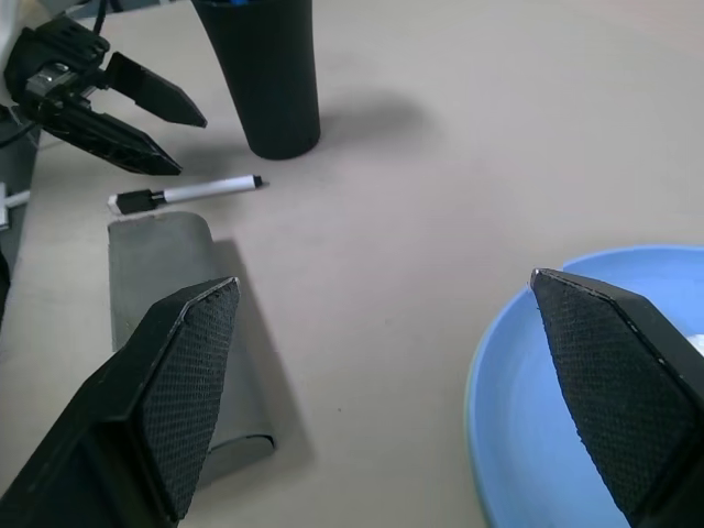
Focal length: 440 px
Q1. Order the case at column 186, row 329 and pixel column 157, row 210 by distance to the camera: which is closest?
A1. The case at column 186, row 329.

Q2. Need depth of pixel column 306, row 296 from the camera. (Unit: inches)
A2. 9.6 inches.

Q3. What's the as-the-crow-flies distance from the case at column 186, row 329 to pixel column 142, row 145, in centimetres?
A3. 25.8 centimetres.

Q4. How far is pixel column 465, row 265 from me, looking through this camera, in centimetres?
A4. 24.4 centimetres.

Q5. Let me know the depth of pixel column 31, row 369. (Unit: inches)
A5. 9.1 inches.

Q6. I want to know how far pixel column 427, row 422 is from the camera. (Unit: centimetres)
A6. 18.7 centimetres.

